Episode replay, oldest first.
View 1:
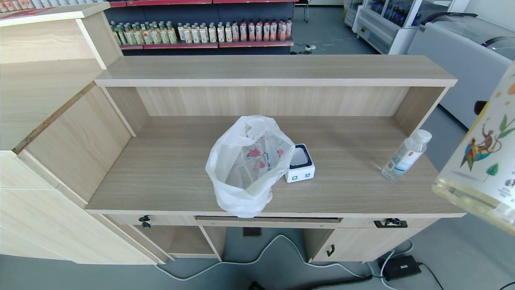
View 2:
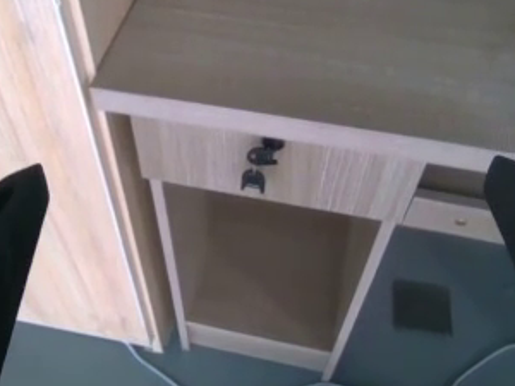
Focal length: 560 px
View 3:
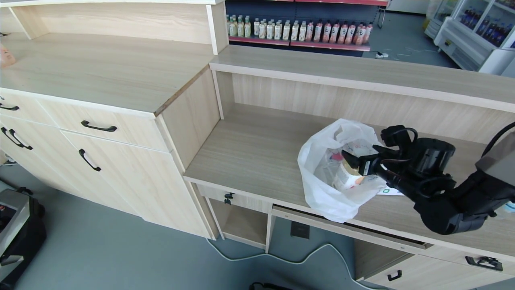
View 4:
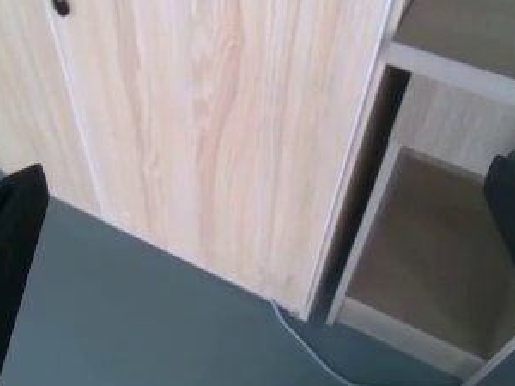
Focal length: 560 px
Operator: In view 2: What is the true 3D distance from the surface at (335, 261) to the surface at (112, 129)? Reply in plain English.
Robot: roughly 62.8 cm
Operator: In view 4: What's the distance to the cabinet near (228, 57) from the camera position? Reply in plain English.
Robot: 68.8 cm or so.
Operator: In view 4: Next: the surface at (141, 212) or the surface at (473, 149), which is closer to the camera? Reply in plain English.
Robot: Going with the surface at (473, 149).
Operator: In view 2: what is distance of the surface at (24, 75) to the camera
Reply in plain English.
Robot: 52.5 cm, roughly.
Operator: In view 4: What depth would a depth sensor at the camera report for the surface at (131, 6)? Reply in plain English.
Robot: 69.1 cm, roughly.
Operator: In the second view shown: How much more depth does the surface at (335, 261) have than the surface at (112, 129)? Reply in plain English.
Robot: Close to 50.7 cm.
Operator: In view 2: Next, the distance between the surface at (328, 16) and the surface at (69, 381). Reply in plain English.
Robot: The distance is about 85.0 cm.
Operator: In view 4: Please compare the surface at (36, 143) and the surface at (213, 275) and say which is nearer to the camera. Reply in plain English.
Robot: Should be the surface at (36, 143).
